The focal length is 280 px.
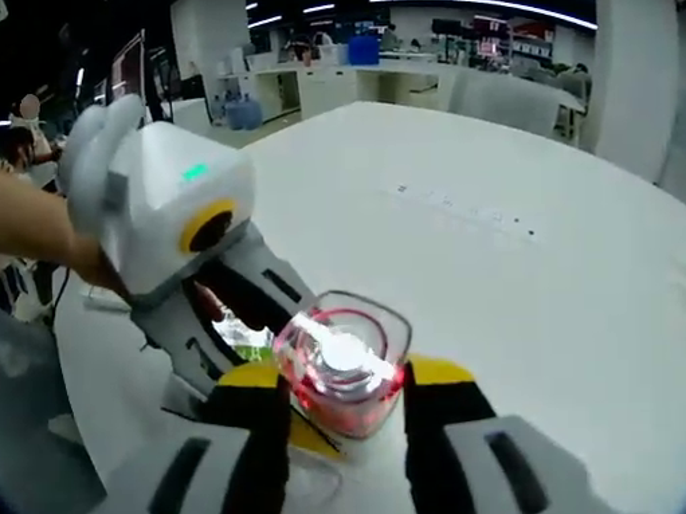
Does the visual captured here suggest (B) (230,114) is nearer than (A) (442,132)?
No

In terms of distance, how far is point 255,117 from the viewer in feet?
10.254

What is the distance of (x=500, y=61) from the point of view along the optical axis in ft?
10.474

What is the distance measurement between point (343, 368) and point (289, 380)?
0.080 ft

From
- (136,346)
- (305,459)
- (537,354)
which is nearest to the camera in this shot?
(305,459)

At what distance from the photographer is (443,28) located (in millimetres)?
3647

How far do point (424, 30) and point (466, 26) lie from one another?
0.875m

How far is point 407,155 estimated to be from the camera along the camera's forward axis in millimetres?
569

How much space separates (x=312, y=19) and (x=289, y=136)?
5.646 metres

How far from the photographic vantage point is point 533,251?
32.5cm

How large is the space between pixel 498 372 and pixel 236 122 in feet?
12.432

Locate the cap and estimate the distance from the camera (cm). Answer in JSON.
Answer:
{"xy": [337, 357], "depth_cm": 8.5}

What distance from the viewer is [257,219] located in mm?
432

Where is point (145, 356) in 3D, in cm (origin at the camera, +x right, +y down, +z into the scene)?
(-22.6, 11.9, 25.2)

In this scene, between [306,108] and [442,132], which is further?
[306,108]

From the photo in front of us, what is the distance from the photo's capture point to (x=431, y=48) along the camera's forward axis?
407.1 centimetres

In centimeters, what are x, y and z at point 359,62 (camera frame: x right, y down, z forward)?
(15.3, -191.2, 229.8)

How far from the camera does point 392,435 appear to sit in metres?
0.193
